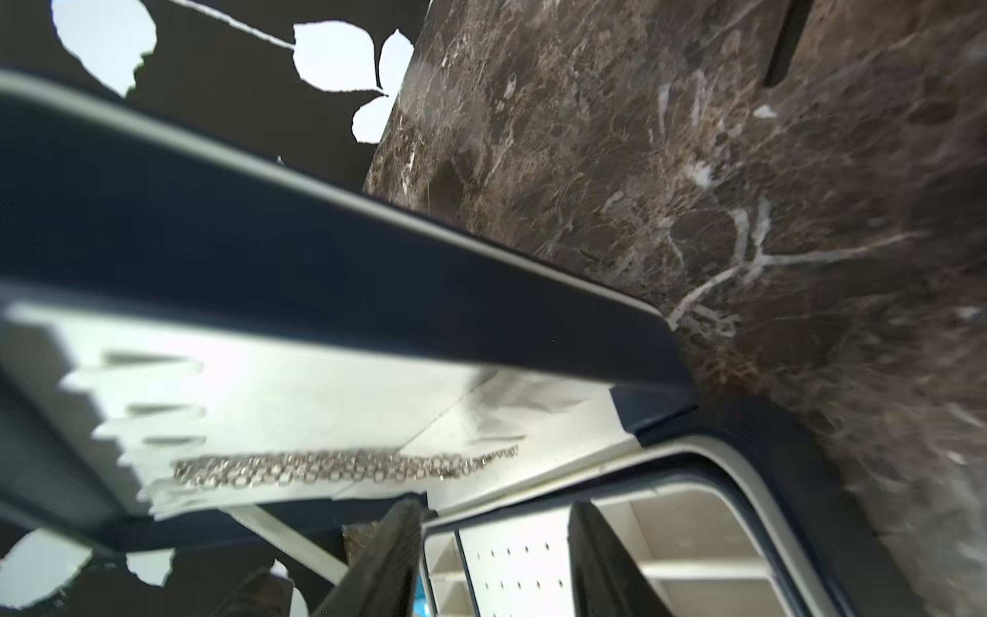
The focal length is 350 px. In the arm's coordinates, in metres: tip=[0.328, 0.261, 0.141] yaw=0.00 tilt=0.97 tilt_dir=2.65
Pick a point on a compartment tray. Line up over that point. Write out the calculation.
Compartment tray: pixel (513, 561)
Where the gripper would land: (615, 454)
Gap right in the image ≈ -0.053 m
Gap up in the image ≈ -0.069 m
Image right, in the arm's axes = (cos(yaw), sin(yaw)) = (cos(0.00), sin(0.00)) = (1.000, 0.000)
Image up, in the arm's axes = (-sin(yaw), cos(yaw)) = (0.000, 1.000)
Move = gap right × image right + gap up × image up = -0.053 × (1.000, 0.000) + (-0.069) × (0.000, 1.000) = (-0.053, -0.069) m
New position = tip + move = (0.328, 0.261) + (-0.053, -0.069) = (0.275, 0.192) m
Length of the move = √((-0.053)² + (-0.069)²) = 0.087 m
Lined up to begin with (within 0.02 m)? 0.087 ≥ 0.02, so no
